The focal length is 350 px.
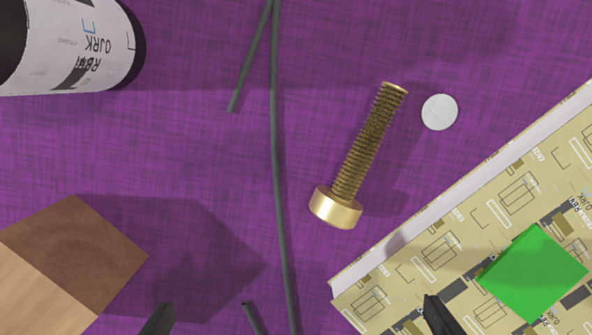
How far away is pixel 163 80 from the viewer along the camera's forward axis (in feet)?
0.67

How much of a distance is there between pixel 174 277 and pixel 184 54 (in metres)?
0.14

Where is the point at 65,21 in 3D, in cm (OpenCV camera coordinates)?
(-8.6, -5.4, 12.9)

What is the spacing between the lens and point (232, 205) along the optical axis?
0.731 ft

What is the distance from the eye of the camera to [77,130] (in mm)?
211

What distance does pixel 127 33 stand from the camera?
0.18m

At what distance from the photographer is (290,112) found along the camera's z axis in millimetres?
209

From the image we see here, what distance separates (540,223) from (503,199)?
0.03m

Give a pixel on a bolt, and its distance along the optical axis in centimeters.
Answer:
(357,164), 19.6 centimeters

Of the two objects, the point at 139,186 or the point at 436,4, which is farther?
the point at 139,186

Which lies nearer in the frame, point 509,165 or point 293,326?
point 509,165

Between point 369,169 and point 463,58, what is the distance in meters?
0.08

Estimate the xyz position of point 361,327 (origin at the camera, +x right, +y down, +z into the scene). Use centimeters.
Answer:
(4.1, 10.1, 21.8)

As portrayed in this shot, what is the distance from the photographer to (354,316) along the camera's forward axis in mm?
216

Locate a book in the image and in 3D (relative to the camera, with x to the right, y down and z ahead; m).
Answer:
(480, 232), at (0.108, 0.038, 0.203)

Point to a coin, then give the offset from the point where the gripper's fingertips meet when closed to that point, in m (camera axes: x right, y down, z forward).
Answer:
(439,112), offset (0.085, -0.091, 0.065)

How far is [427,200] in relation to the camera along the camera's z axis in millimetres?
222

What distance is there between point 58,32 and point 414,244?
0.20 m

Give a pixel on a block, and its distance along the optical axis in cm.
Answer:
(61, 269), 17.5 cm

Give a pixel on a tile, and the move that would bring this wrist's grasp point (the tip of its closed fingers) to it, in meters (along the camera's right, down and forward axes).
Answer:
(531,273), offset (0.139, 0.006, 0.063)

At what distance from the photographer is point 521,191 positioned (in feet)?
0.65

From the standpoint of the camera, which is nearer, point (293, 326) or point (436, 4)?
point (436, 4)
